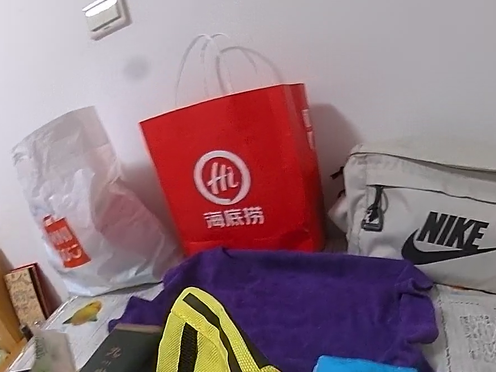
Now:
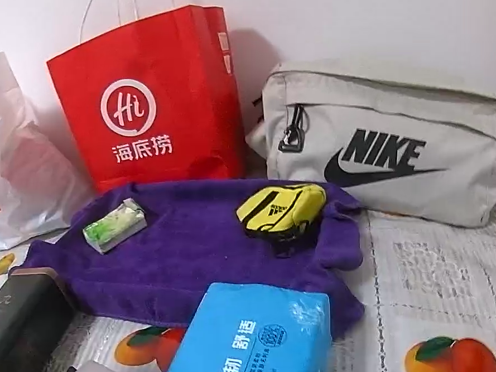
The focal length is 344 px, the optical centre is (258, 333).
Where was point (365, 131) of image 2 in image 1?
[437, 213]
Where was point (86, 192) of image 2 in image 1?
[175, 250]
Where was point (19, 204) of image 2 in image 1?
[111, 257]
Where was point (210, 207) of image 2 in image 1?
[298, 277]
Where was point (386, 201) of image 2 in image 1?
[453, 276]
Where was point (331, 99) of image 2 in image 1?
[407, 182]
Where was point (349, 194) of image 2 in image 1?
[421, 271]
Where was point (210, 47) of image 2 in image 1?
[297, 124]
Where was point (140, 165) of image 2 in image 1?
[231, 232]
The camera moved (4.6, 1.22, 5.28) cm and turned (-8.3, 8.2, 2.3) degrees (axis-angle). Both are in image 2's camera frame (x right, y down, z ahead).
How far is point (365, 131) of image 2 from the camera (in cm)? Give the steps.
In image 1: (437, 213)
Lens distortion: too large to triangulate
Depth ≈ 32.3 cm
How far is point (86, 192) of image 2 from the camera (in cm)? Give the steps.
In image 1: (175, 250)
Lens distortion: too large to triangulate
Depth ≈ 47.9 cm
